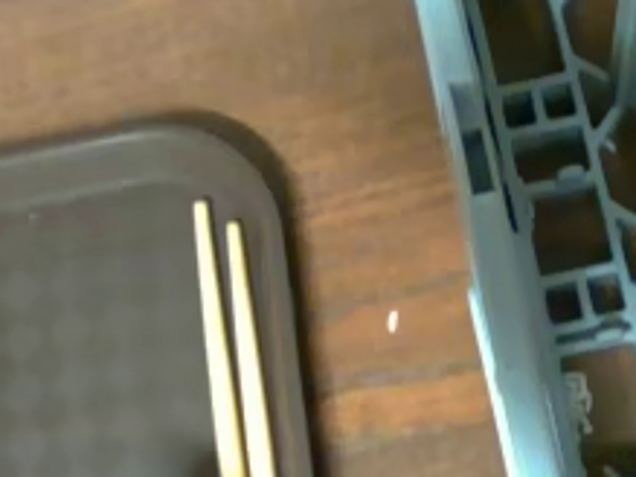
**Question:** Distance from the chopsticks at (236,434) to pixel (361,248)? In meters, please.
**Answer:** 0.073 m.

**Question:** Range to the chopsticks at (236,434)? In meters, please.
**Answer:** 0.311 m.

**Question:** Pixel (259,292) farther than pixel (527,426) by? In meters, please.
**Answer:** 0.129 m.

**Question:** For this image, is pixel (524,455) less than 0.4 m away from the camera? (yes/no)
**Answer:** Yes.

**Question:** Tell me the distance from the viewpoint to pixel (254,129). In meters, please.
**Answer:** 0.346 m.

